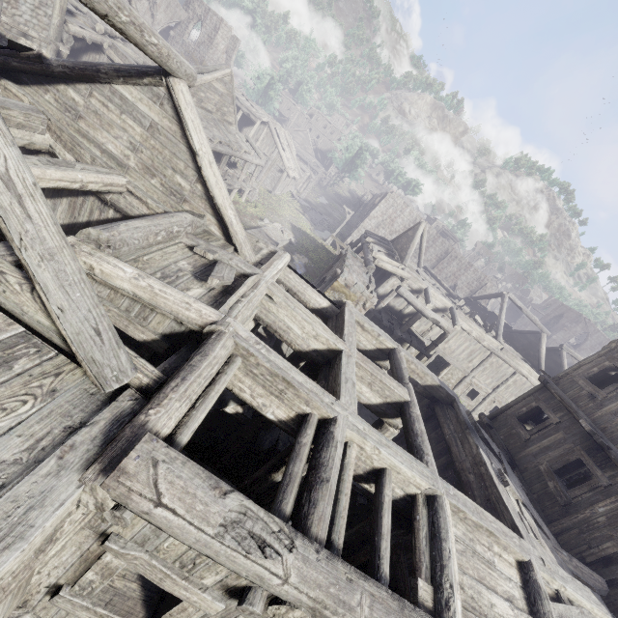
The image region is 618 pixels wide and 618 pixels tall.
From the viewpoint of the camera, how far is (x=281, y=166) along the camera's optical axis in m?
37.1

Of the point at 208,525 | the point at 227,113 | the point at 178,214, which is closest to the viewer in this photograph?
the point at 208,525

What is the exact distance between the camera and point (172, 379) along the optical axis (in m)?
3.66

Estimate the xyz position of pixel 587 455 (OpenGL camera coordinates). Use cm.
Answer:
(849, -446, -941)

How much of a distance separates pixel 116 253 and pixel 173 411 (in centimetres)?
270

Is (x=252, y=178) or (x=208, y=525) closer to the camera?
(x=208, y=525)

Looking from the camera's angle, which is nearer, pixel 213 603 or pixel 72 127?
pixel 213 603

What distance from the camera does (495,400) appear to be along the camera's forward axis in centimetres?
2384

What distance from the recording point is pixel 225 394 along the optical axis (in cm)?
771

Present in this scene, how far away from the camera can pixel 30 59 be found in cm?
673

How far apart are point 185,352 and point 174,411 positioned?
44.9 inches

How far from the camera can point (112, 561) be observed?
301 centimetres

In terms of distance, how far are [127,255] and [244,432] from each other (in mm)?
5147

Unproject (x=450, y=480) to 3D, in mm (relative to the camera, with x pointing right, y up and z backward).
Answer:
(3587, -4346, -7836)

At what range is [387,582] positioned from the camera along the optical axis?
12.6ft

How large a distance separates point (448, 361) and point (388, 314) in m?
6.14

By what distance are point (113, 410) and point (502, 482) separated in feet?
26.7

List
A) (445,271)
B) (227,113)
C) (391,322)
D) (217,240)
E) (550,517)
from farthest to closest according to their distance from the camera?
(445,271)
(227,113)
(391,322)
(550,517)
(217,240)

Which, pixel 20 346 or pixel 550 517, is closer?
pixel 20 346

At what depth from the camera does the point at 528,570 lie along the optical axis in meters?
5.27

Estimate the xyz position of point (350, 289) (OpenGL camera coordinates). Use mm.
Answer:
(1875, 904, -14117)

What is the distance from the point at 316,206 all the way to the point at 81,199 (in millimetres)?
44912

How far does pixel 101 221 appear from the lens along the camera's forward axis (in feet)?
26.2
